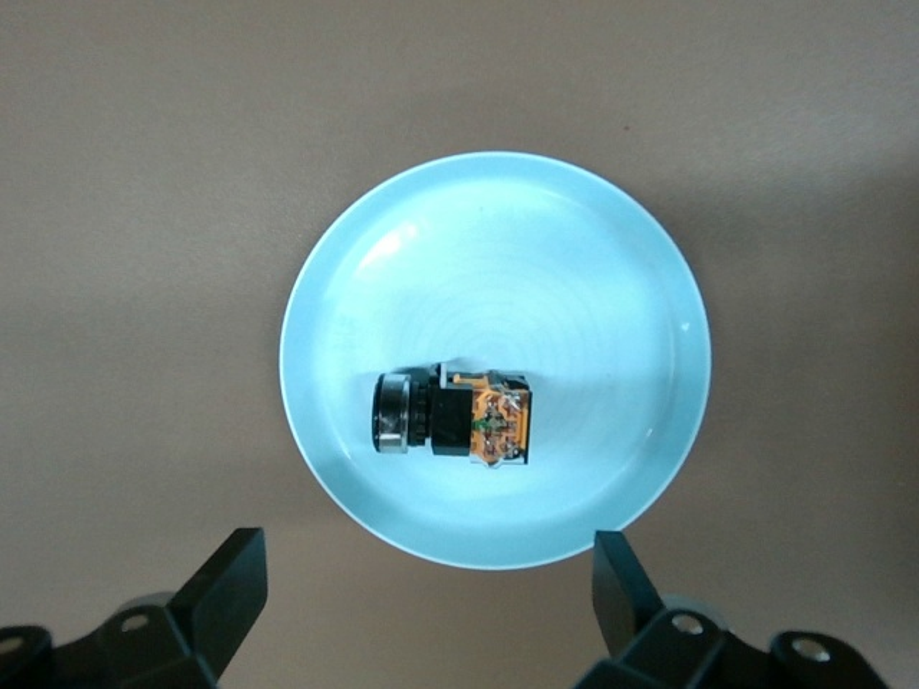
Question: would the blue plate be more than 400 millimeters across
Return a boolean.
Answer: False

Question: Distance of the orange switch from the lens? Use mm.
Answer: 232

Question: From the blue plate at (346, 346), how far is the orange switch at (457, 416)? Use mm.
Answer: 64

